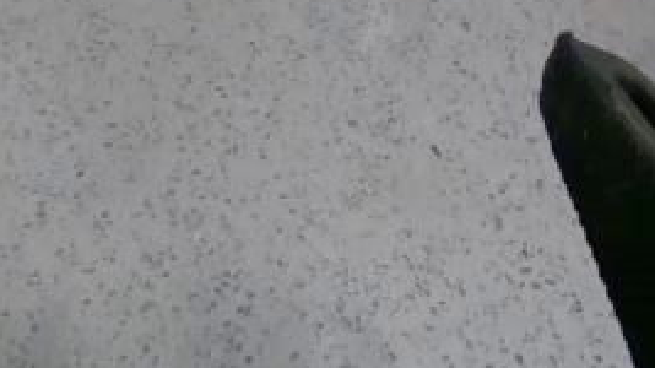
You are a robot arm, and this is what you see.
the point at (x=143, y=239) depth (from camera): 31.2 cm
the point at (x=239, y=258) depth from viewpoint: 31.5 cm
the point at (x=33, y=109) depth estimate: 34.3 cm
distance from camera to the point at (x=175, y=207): 32.4 cm
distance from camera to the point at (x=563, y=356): 31.4 cm
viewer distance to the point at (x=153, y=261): 30.6 cm
